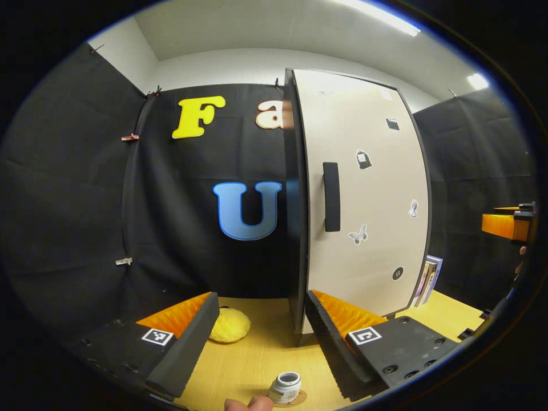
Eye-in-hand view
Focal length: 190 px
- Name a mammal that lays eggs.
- The platypus is a mammal that lays eggs.
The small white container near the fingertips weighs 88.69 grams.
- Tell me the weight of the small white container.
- The small white container weighs 88.69 grams.
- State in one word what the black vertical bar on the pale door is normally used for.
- Opening
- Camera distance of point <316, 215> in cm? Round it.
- approximately 35 centimeters
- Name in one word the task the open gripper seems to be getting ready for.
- Grasping
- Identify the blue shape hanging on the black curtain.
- It is a letter U.
